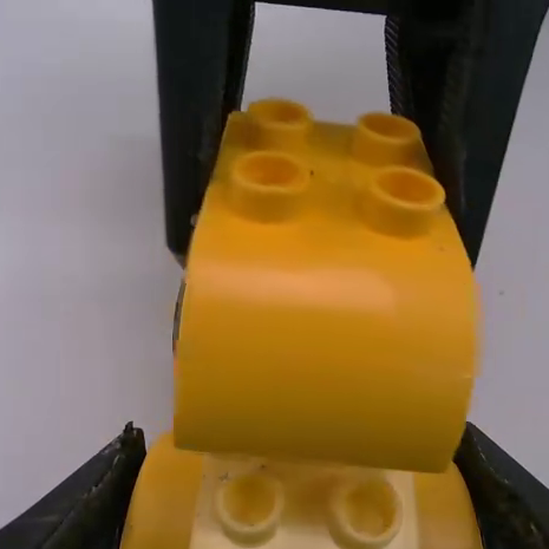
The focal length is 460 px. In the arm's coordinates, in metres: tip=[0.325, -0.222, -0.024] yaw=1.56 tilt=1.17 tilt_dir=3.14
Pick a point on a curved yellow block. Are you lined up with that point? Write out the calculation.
Curved yellow block: pixel (326, 354)
Where the gripper would land if lowered vertically: (280, 455)
Gap right in the picture ≈ 0.006 m
Gap up in the picture ≈ -0.008 m, after correcting for the viewing angle (in raw pixels, the point is above the landing spot)
Picture right, in the arm's axes = (cos(yaw), sin(yaw)) = (cos(1.56), sin(1.56)) = (0.011, 1.000)
Picture up, in the arm's axes = (-sin(yaw), cos(yaw)) = (-1.000, 0.011)
Move = gap right × picture right + gap up × picture up = 0.006 × (0.011, 1.000) + (-0.008) × (-1.000, 0.011) = (0.008, 0.006) m
Goal = tip + move = (0.325, -0.222) + (0.008, 0.006) = (0.333, -0.216) m
Distance to move = √(0.008² + 0.006²) = 0.010 m
Lined up (within 0.02 m)? 0.010 < 0.02, so yes
